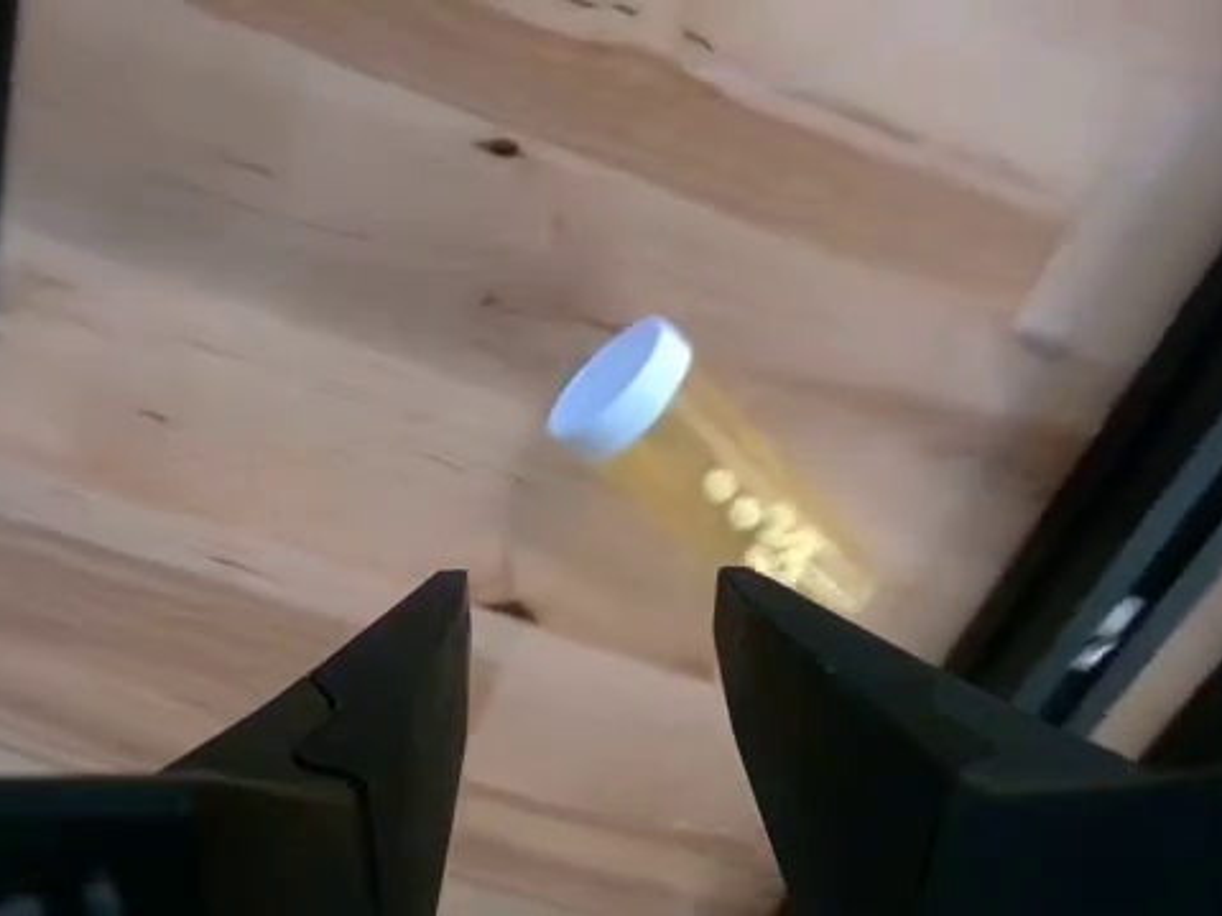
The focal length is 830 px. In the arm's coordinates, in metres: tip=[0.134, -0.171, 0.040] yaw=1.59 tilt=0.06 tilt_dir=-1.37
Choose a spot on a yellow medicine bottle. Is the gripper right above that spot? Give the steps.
Yellow medicine bottle: at (705, 475)
Spot straight below the gripper: (596, 457)
Gap right in the picture ≈ 0.021 m
Gap up in the picture ≈ -0.003 m
Picture right, in the arm's axes = (cos(yaw), sin(yaw)) = (cos(1.59), sin(1.59)) = (-0.019, 1.000)
Picture up, in the arm's axes = (-sin(yaw), cos(yaw)) = (-1.000, -0.019)
Move = gap right × picture right + gap up × picture up = 0.021 × (-0.019, 1.000) + (-0.003) × (-1.000, -0.019) = (0.003, 0.021) m
New position = tip + move = (0.134, -0.171) + (0.003, 0.021) = (0.137, -0.150) m
Length of the move = √(0.003² + 0.021²) = 0.021 m
Lined up (within 0.02 m)? 0.021 ≥ 0.02, so no
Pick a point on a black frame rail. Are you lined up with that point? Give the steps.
Black frame rail: at (1174, 435)
Spot straight below the gripper: (596, 457)
Gap right in the picture ≈ 0.099 m
Gap up in the picture ≈ 0.010 m
Picture right, in the arm's axes = (cos(yaw), sin(yaw)) = (cos(1.59), sin(1.59)) = (-0.019, 1.000)
Picture up, in the arm's axes = (-sin(yaw), cos(yaw)) = (-1.000, -0.019)
Move = gap right × picture right + gap up × picture up = 0.099 × (-0.019, 1.000) + 0.010 × (-1.000, -0.019) = (-0.012, 0.099) m
New position = tip + move = (0.134, -0.171) + (-0.012, 0.099) = (0.122, -0.072) m
Length of the move = √((-0.012)² + 0.099²) = 0.100 m
Lined up (within 0.02 m)? 0.100 ≥ 0.02, so no
